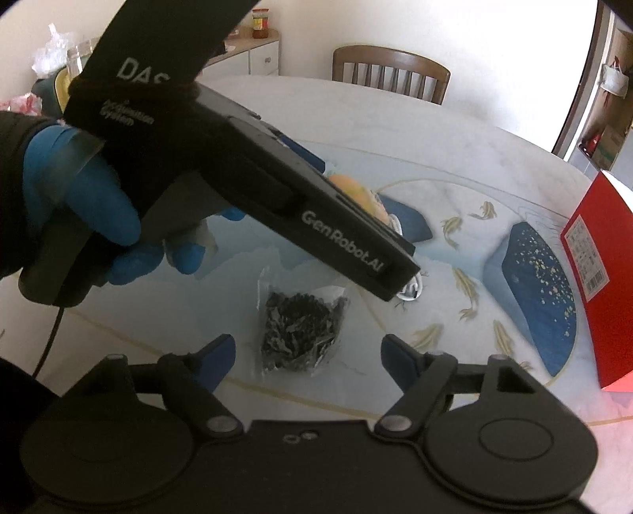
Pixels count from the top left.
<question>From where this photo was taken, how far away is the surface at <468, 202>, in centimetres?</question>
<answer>around 28.6 cm</answer>
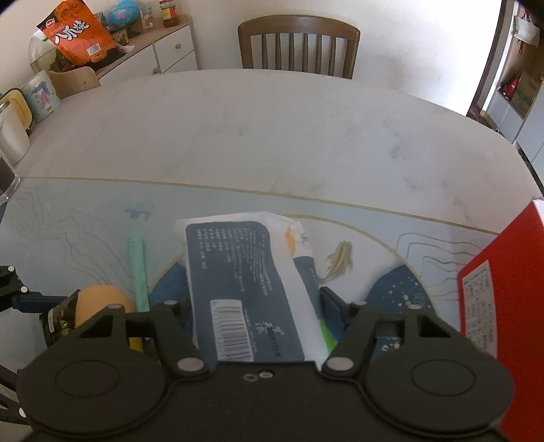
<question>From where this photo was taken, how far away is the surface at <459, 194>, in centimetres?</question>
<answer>around 23.1 cm</answer>
